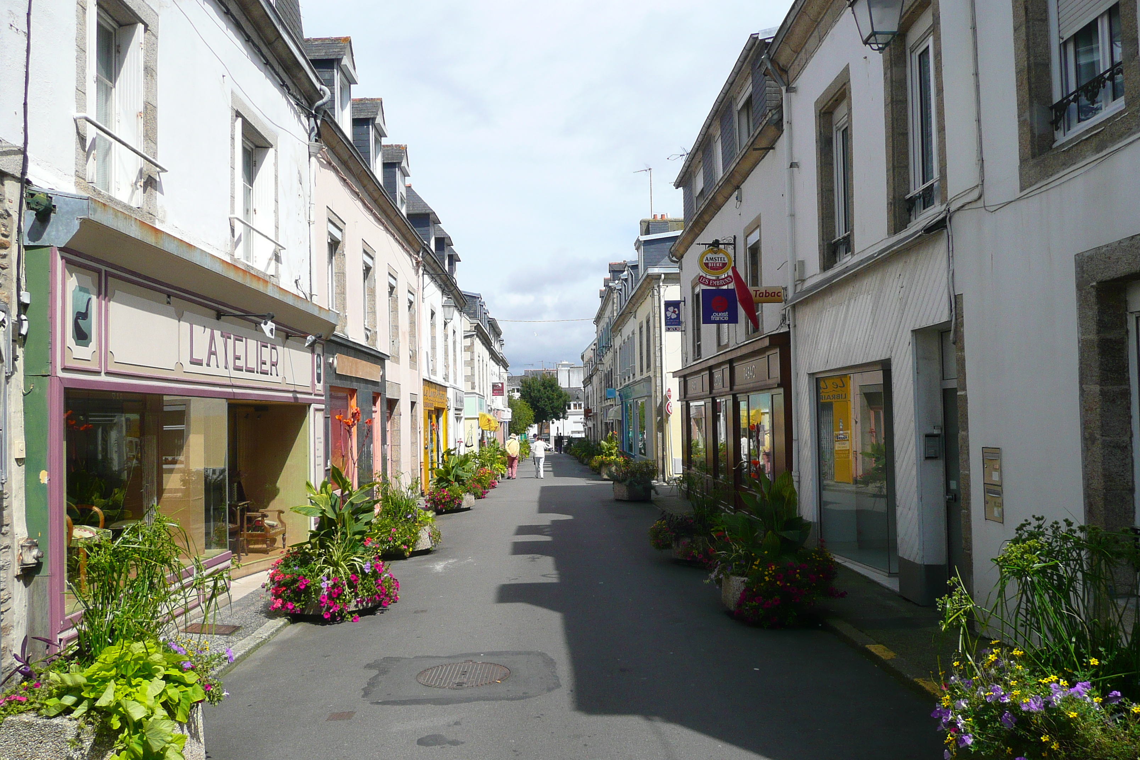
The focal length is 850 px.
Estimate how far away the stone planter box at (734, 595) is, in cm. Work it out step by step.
Endpoints: (733, 575), (733, 611)
Physical size ≈ 31.7 cm
Apparent size = 611 − 575 = 36 px
Depth = focal length × physical size / apparent size = 850 × 31.7 / 36 = 748.5 cm
